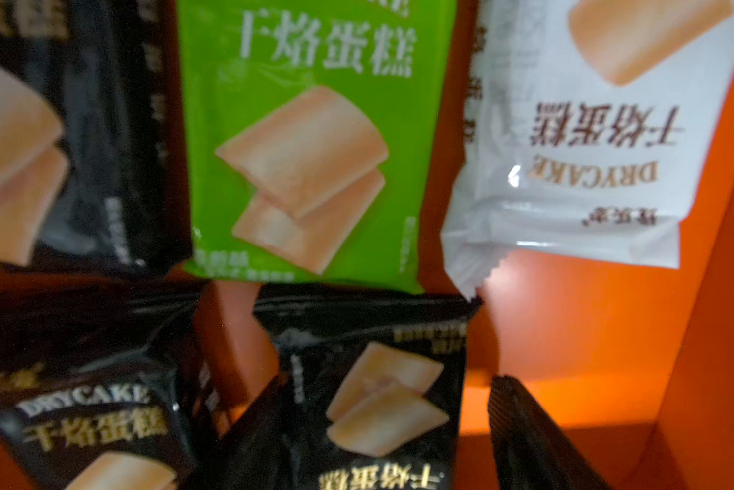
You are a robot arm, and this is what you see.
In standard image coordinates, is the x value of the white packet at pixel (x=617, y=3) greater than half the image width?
yes
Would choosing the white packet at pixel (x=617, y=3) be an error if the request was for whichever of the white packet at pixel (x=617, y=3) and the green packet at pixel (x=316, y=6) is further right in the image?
no
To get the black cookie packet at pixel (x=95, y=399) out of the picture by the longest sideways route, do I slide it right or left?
right
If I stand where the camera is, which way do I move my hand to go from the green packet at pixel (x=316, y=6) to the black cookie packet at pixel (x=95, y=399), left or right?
left
